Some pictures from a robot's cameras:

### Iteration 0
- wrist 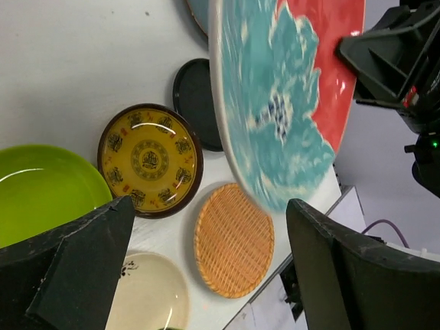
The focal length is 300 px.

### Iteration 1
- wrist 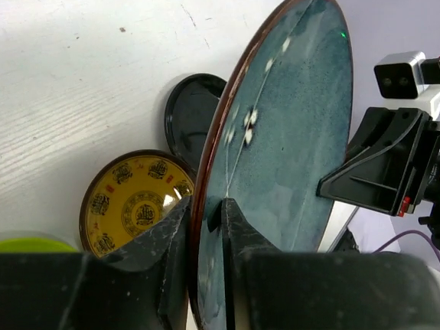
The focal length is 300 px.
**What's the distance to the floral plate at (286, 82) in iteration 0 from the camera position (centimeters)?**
20.6 centimetres

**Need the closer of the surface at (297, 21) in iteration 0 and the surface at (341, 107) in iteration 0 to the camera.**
the surface at (297, 21) in iteration 0

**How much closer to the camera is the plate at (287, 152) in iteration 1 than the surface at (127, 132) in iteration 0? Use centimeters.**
18.8 centimetres

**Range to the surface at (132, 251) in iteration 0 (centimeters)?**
37.8 centimetres

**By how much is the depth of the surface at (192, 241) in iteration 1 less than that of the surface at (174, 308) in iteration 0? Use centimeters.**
28.6 centimetres

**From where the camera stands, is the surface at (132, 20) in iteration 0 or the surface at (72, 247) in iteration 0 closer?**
the surface at (72, 247) in iteration 0

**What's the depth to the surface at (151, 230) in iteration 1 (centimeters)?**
9.9 centimetres

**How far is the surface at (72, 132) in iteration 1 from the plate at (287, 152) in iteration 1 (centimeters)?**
22.4 centimetres

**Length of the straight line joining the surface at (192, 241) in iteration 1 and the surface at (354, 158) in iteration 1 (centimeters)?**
21.0 centimetres

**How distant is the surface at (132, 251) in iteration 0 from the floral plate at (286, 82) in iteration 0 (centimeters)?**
28.5 centimetres

